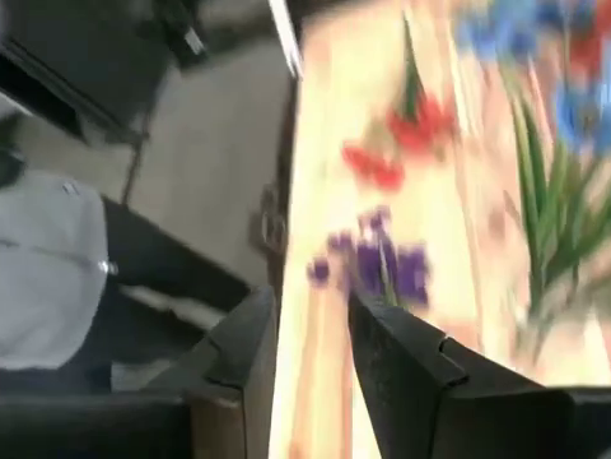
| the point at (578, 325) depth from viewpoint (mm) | 370 |
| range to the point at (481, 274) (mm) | 425 |
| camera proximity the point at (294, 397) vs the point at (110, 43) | point at (294, 397) |
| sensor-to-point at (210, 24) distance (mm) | 879 |
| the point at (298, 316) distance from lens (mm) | 496 |
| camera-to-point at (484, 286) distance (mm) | 419 |
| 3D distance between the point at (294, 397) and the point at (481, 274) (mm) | 238 |
